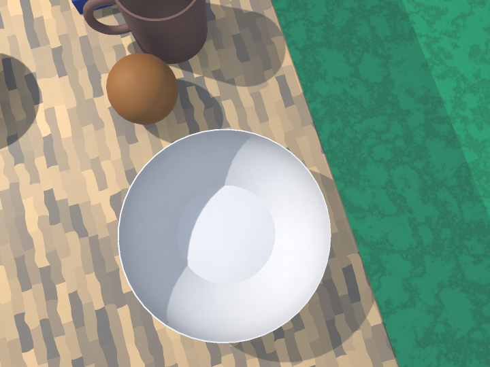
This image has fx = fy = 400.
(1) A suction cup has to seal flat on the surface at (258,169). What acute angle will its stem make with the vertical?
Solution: 47°.
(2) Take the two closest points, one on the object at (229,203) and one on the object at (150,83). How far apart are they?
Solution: 0.04 meters.
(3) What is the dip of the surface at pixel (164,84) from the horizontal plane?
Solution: 49°.
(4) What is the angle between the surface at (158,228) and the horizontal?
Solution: 43°.
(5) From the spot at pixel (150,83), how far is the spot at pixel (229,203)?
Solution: 0.15 meters.
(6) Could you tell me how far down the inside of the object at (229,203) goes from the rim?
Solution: 0.06 meters.
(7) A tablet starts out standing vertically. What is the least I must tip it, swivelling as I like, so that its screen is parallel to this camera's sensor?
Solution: 81°.
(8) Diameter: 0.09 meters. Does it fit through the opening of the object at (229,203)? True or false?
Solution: True.
